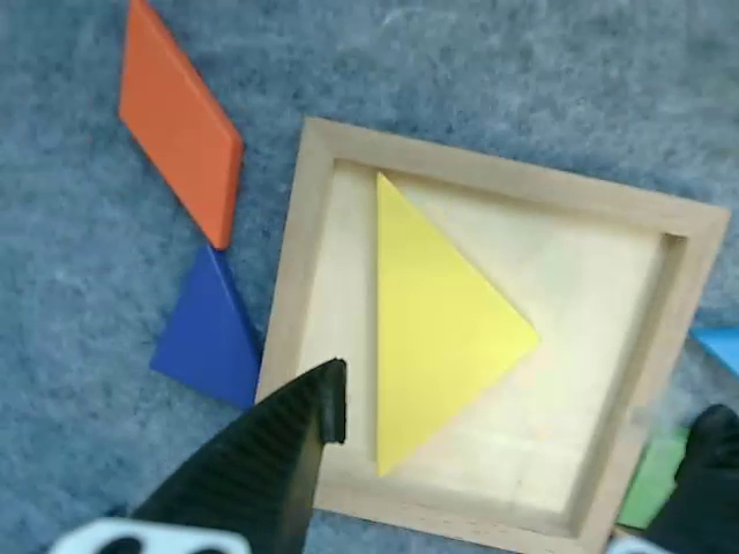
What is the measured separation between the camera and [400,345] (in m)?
0.158

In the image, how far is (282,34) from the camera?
0.150 m

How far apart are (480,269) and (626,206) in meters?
0.043

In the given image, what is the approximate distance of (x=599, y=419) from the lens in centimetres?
16.0

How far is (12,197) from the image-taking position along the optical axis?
0.563 ft

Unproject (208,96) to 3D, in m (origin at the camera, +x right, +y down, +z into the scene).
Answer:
(-0.050, -0.052, 0.149)

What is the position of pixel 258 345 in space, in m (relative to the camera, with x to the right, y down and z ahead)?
(-0.042, 0.022, 0.171)

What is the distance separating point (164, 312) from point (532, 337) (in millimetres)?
120

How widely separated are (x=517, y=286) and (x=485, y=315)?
0.013 m

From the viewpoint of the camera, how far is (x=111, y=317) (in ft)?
0.584

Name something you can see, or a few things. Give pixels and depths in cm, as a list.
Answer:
- square wooden tray (314, 247): 15.9 cm
- yellow triangle (439, 324): 15.6 cm
- orange parallelogram (179, 132): 15.1 cm
- dark blue triangle (209, 335): 16.5 cm

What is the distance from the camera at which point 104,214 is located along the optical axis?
169mm

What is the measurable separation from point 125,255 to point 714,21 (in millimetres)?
186

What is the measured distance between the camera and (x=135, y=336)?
0.586 ft

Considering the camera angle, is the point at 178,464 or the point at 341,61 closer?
the point at 341,61

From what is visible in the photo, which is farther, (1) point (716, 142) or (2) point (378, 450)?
(2) point (378, 450)

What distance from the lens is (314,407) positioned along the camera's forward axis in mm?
111
